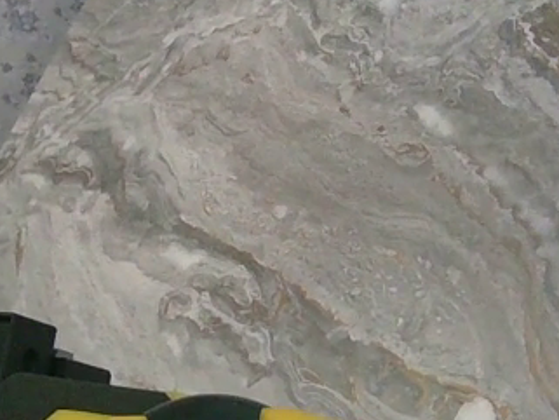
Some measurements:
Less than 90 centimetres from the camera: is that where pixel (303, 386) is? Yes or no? Yes.
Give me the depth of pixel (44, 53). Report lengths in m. 0.743 metres.
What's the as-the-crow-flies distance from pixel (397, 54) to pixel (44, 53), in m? 0.447 metres.
